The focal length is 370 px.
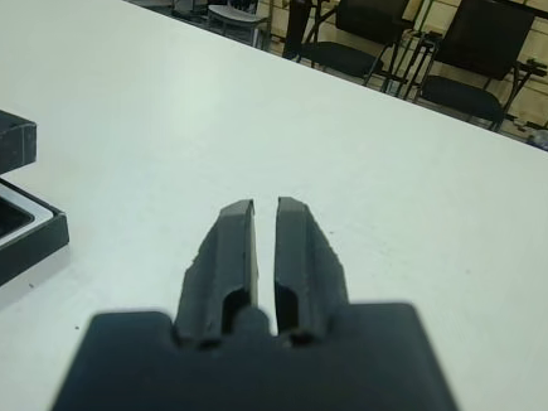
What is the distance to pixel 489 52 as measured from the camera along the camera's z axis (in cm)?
212.9

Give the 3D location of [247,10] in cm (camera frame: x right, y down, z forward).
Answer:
(-20.1, -146.0, 287.5)

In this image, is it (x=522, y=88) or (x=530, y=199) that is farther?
(x=522, y=88)

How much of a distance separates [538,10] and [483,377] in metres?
2.638

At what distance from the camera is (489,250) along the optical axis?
303mm

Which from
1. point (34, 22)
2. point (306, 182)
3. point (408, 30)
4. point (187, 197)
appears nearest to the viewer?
point (187, 197)

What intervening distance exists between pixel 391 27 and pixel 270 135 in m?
2.274

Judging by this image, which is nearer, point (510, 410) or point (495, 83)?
point (510, 410)

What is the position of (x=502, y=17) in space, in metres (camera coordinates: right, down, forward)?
(1.221, -1.008, 2.071)

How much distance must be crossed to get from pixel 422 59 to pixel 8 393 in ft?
8.537

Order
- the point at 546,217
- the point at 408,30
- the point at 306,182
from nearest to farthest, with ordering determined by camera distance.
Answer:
the point at 306,182 → the point at 546,217 → the point at 408,30

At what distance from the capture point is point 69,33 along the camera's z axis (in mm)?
519

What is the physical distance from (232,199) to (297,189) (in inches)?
2.43

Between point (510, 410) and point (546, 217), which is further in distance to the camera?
point (546, 217)

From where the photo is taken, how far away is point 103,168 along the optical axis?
0.912ft

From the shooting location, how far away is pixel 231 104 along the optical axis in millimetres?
433

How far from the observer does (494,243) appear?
0.313 meters

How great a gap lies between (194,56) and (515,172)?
1.488ft

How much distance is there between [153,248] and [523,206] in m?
0.362

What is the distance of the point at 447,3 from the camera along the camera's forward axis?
2.349 meters

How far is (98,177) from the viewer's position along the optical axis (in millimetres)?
267

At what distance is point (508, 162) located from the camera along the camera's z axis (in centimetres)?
47.6

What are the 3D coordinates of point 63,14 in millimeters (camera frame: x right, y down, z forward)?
(-327, -296, 583)
